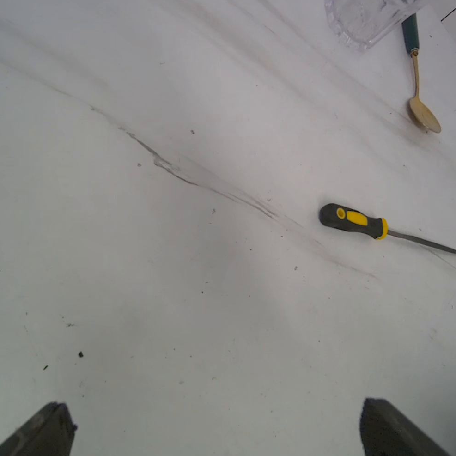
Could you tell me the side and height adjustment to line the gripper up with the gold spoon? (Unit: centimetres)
right: 22; up: 5
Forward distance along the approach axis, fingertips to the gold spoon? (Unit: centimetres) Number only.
27
